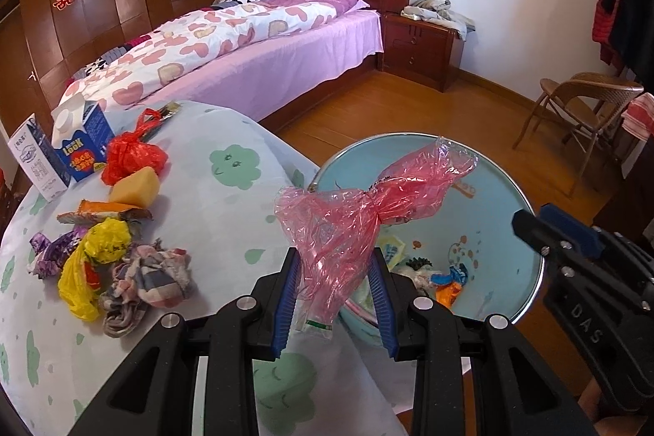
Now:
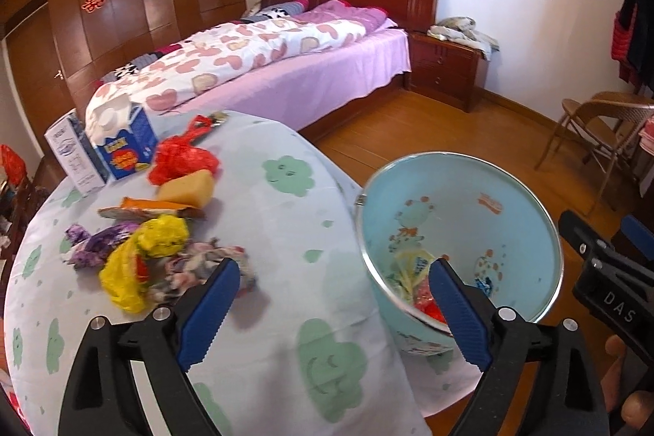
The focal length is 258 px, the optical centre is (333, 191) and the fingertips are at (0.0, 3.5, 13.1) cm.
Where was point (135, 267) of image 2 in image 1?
[85, 275]
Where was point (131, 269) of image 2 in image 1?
[81, 277]
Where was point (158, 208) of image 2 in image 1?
[105, 211]
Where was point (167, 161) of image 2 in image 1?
[117, 159]
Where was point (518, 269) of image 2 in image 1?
[495, 257]
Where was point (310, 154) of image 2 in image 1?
[260, 141]
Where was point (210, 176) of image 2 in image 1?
[154, 173]
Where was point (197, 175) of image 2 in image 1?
[141, 173]
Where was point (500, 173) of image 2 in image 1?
[472, 154]
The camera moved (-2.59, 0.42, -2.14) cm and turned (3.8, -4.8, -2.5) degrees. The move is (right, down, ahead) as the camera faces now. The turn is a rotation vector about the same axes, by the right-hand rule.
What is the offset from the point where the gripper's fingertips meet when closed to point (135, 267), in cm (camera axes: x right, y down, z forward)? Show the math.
In image 1: (85, 275)
Lens distortion: too large to triangulate
Depth by eye ~ 14.9 cm
Right of the camera ~ -15.3 cm
Down from the camera ~ 5.9 cm
Offset = (right, down, depth) - fingertips = (-15.3, 5.9, 14.9) - (0.0, 3.5, 13.1) = (-15.3, 2.4, 1.8) cm
Would closing now pinch that exact spot? no
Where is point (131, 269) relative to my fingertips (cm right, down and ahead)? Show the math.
In image 1: (81, 277)
Lens distortion: too large to triangulate
Depth by eye ~ 14.6 cm
Right of the camera ~ -15.6 cm
Down from the camera ~ 6.0 cm
Offset = (right, down, depth) - fingertips = (-15.6, 6.0, 14.6) - (0.0, 3.5, 13.1) = (-15.6, 2.5, 1.5) cm
Would closing now pinch that exact spot? no
